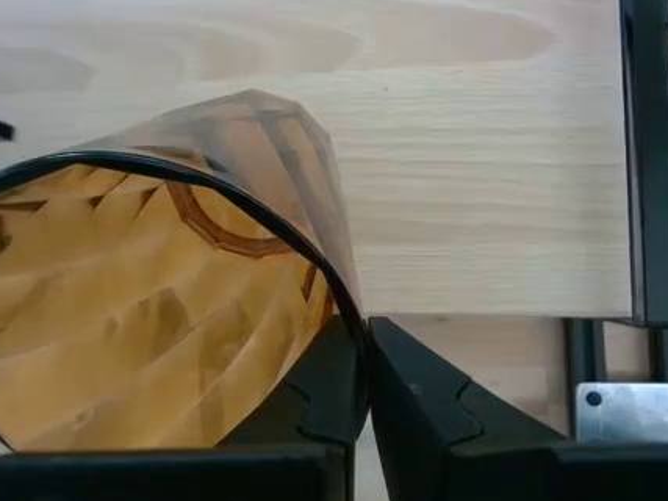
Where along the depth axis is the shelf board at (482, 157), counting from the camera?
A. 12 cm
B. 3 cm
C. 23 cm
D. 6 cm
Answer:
C
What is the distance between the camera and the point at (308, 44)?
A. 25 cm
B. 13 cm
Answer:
A
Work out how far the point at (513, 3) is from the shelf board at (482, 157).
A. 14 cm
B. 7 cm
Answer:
B
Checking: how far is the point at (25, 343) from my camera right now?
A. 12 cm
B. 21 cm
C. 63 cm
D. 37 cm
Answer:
A
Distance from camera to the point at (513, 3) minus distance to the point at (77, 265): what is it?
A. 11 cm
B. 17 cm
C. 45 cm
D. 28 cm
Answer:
A
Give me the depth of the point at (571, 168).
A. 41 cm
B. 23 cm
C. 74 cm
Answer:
B
